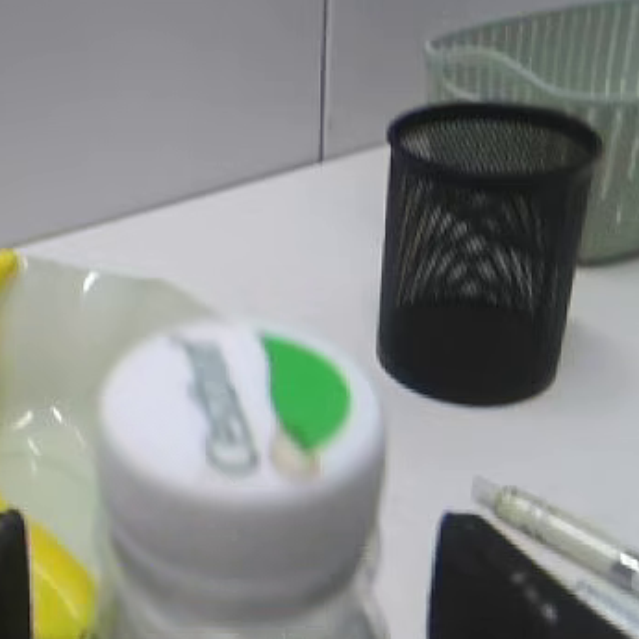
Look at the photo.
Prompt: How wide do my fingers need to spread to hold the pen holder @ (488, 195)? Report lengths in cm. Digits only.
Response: 7.2

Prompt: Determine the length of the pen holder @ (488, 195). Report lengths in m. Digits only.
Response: 0.126

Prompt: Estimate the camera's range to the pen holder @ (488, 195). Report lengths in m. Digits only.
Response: 0.330

